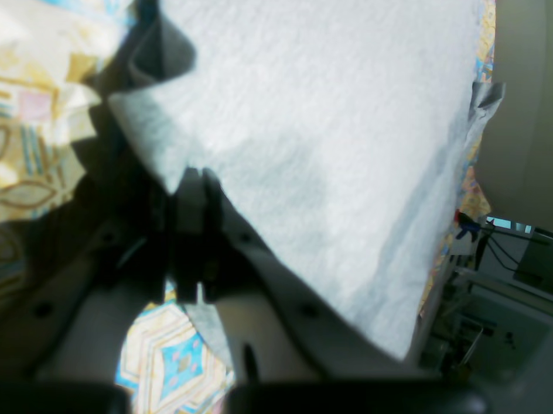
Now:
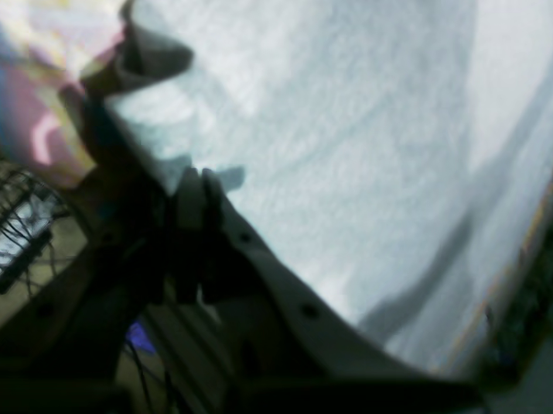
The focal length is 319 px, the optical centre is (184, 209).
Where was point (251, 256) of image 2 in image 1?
on the gripper
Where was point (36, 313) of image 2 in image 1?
on the gripper
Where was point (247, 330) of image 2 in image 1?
on the gripper
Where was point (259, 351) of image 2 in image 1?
on the gripper
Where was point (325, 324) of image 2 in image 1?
on the gripper
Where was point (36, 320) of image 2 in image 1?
on the gripper
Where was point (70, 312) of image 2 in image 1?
on the gripper
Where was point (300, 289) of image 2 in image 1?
on the gripper
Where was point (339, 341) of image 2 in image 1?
on the gripper
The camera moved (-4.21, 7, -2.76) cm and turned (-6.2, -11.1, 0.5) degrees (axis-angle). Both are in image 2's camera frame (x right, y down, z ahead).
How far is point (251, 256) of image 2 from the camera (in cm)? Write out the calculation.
Same point in image 1: it moves with the camera, so can't triangulate
Depth by eye ≈ 7.8 cm
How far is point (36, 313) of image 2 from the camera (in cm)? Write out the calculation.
Same point in image 1: it moves with the camera, so can't triangulate
Depth by eye ≈ 6.3 cm
